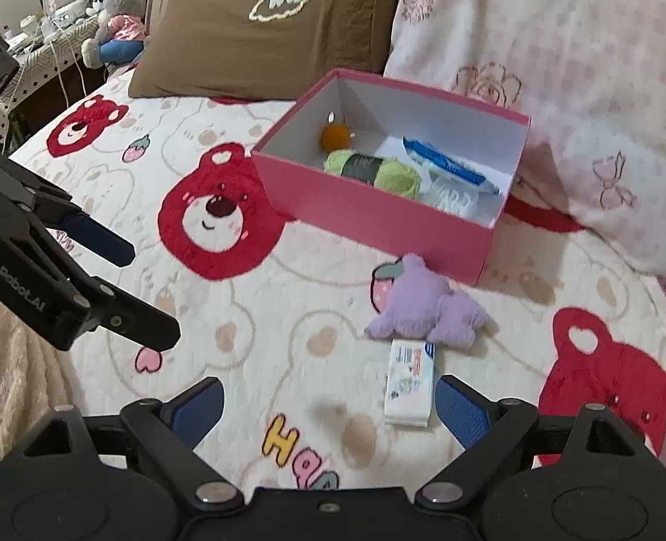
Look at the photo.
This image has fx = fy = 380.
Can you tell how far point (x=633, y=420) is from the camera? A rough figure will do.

approx. 28 cm

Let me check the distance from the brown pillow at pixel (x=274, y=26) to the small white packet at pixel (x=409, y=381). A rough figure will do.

approx. 62 cm

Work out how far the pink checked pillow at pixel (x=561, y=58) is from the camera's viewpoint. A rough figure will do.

approx. 36 cm

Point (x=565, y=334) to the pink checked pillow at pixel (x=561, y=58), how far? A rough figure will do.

approx. 33 cm

